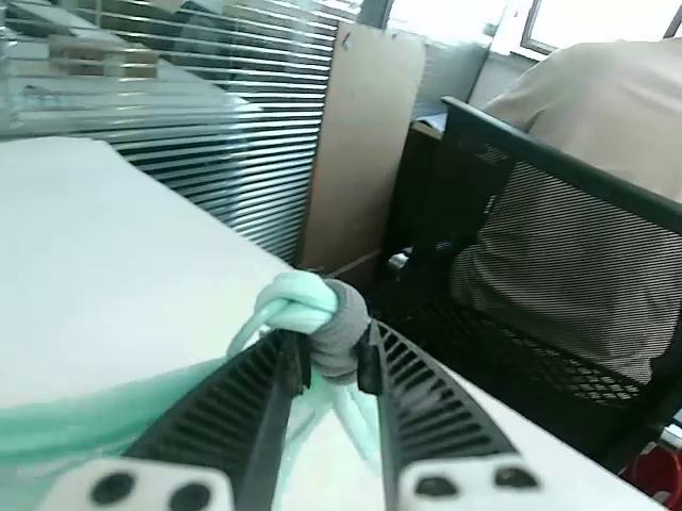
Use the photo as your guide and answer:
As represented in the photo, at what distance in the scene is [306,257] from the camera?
4.283ft

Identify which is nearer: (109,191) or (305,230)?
(109,191)

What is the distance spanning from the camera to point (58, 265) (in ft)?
1.543

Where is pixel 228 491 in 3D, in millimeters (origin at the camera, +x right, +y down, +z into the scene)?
(-19, 36, 73)

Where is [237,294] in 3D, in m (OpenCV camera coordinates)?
(-0.125, 0.042, 0.517)

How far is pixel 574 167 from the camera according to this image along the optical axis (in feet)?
2.035

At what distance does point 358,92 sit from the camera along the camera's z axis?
118.3cm

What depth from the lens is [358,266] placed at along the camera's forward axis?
5.205ft

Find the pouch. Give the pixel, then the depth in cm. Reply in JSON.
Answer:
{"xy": [286, 301], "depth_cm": 13.4}

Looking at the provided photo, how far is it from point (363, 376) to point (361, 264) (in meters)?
1.480

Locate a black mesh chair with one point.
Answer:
(533, 267)

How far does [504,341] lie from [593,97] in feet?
1.358

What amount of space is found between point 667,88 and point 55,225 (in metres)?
0.855

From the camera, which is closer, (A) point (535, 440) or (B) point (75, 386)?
(B) point (75, 386)

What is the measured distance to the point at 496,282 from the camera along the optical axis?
0.946 metres

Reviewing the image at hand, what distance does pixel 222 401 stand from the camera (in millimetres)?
98

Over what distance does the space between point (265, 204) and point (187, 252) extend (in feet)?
2.060

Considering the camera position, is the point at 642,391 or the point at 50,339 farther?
the point at 642,391

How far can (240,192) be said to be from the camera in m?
1.083
